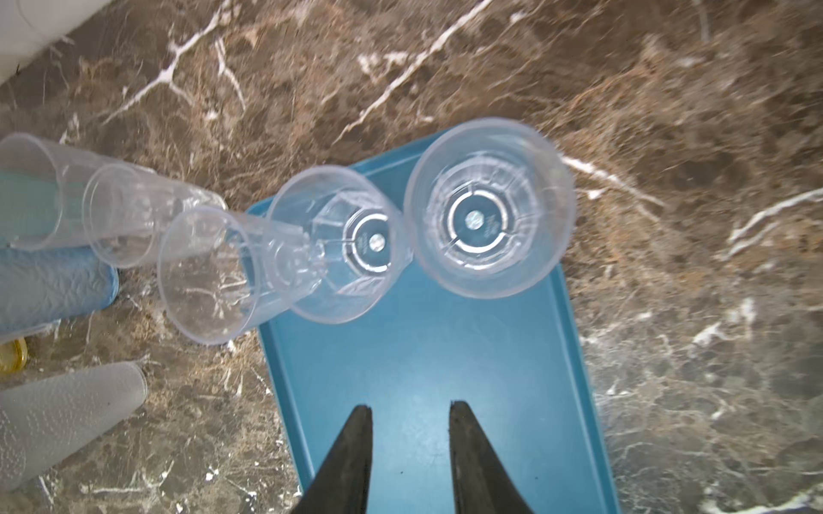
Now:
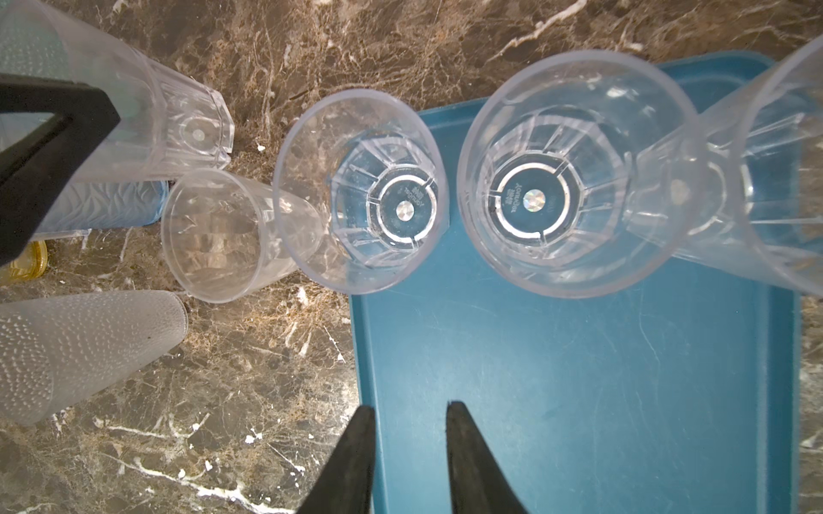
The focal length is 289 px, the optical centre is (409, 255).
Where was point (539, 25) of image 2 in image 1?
[362, 113]
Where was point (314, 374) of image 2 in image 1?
[250, 409]
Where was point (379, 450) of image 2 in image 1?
[308, 463]
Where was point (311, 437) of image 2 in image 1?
[257, 464]
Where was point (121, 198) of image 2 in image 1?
[75, 292]
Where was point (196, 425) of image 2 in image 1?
[164, 474]
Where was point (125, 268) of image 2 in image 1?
[91, 349]
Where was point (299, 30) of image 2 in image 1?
[198, 141]
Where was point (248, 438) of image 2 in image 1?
[208, 476]
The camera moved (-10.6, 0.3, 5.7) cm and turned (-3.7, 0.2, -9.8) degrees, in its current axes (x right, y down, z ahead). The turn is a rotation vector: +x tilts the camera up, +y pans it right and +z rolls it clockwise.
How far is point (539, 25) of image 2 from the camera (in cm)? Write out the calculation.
In image 1: (362, 113)
Lens distortion: small, but non-square pixels can throw off triangulation
Depth ≈ 18.9 cm
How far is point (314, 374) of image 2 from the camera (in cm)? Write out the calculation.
In image 1: (250, 409)
Lens distortion: small, but non-square pixels can throw off triangulation
Depth ≈ 25.3 cm
